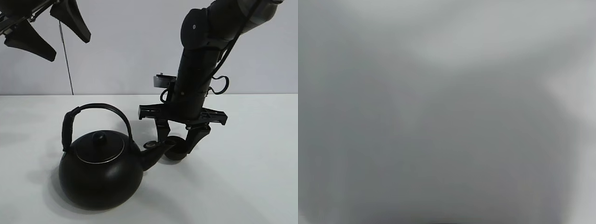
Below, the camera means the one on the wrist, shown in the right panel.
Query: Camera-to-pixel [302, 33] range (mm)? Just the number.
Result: 119
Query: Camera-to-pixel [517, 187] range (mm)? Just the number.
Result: 127
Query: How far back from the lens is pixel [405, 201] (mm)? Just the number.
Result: 131
